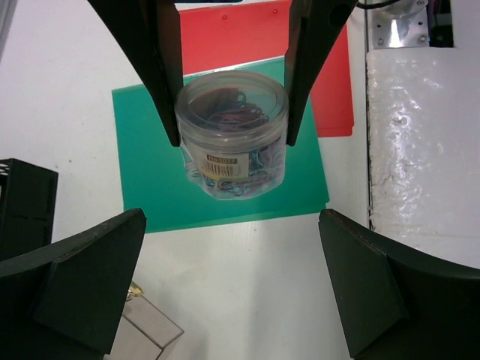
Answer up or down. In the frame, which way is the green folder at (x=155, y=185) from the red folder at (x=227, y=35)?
Down.

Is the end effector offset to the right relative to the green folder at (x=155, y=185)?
Yes.

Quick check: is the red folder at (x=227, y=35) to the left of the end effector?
Yes.

